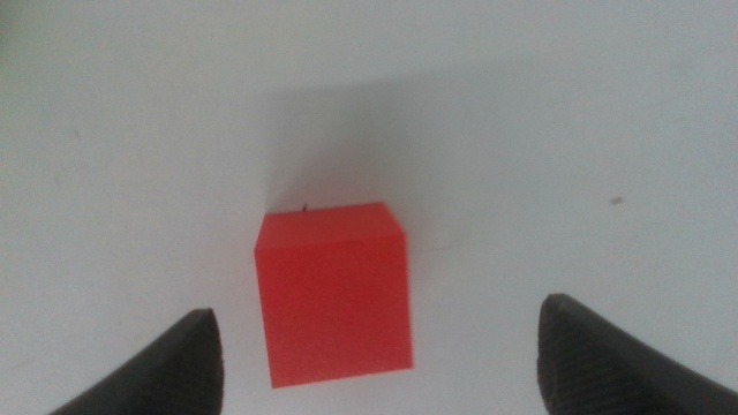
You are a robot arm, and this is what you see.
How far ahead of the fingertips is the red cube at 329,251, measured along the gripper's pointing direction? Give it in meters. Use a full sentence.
Moving straight along its axis, the tool tip reaches the level of the red cube at 329,251 after 0.045 meters.
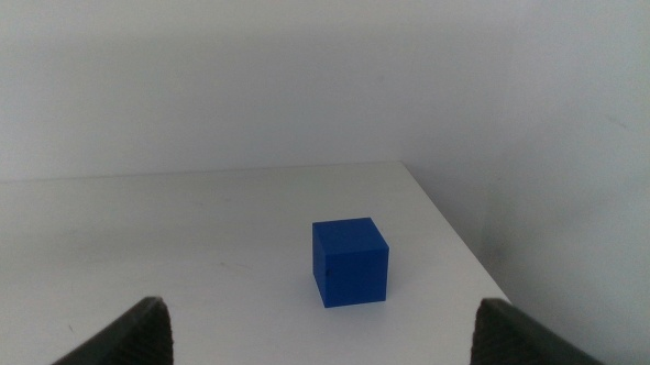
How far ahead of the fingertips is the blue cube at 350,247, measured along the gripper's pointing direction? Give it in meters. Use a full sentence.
Moving straight along its axis, the tool tip reaches the level of the blue cube at 350,247 after 0.246 meters.
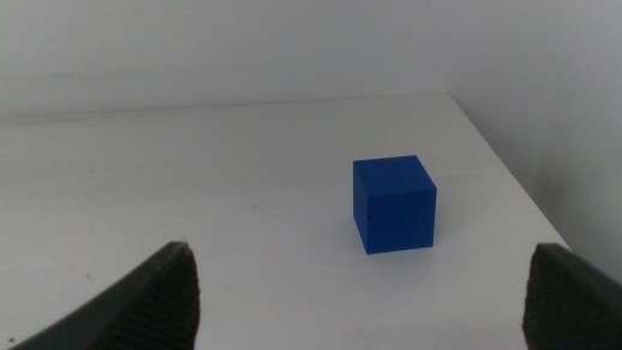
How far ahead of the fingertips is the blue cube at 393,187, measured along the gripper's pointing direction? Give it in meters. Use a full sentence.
Moving straight along its axis, the tool tip reaches the level of the blue cube at 393,187 after 0.247 meters.
